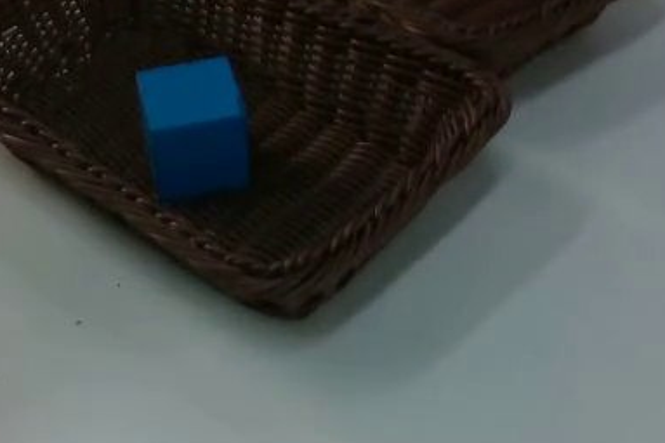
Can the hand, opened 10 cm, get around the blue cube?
yes
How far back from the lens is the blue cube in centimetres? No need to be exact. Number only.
53
